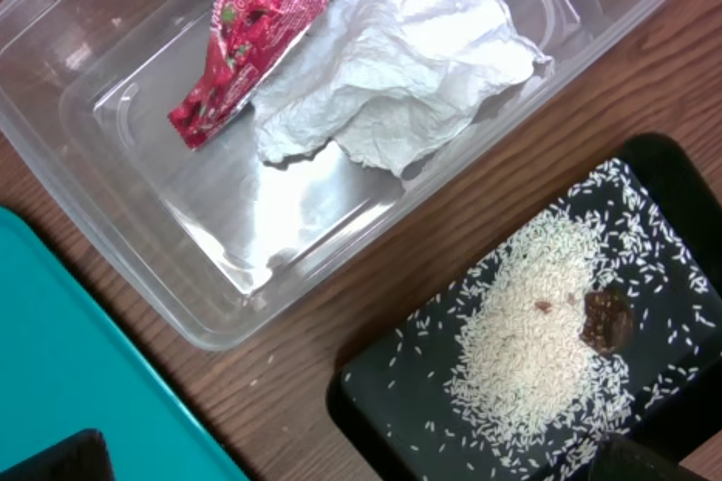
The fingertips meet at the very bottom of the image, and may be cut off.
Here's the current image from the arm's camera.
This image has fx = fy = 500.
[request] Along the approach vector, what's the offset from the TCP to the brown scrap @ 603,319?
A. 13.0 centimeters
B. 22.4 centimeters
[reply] B
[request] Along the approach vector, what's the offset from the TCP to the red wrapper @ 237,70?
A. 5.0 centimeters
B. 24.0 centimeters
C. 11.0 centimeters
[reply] B
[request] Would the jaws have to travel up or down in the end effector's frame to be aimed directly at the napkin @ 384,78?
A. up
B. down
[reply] A
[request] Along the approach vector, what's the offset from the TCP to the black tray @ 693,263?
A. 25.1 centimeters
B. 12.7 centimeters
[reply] A
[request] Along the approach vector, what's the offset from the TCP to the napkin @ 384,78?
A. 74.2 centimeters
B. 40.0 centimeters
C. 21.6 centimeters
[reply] C
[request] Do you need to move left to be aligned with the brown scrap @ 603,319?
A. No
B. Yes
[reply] A
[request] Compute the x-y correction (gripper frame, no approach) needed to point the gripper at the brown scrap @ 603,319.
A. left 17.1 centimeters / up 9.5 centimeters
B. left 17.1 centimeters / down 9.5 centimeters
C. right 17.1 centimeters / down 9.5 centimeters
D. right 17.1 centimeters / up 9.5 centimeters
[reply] C
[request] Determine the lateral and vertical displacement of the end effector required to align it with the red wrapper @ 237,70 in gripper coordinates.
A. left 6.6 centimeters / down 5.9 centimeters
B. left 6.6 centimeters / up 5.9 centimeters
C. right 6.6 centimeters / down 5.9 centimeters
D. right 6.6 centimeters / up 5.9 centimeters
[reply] B
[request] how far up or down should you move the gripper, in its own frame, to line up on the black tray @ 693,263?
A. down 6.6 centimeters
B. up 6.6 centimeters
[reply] A
